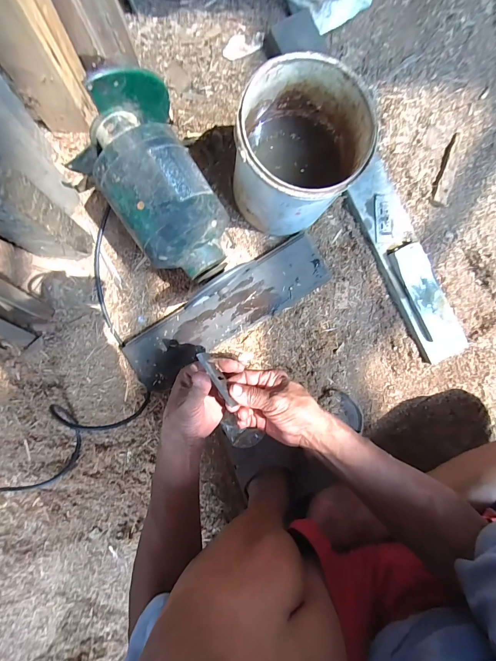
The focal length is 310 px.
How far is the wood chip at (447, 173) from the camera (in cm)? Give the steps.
Endpoints: (460, 132), (435, 206)
True size ≈ 14.8 cm
Apparent size = √((460 − 435)² + (206 − 132)²) = 78 px
Depth = focal length × true size ÷ apparent size = 310 × 14.8 ÷ 78 = 58.8 cm
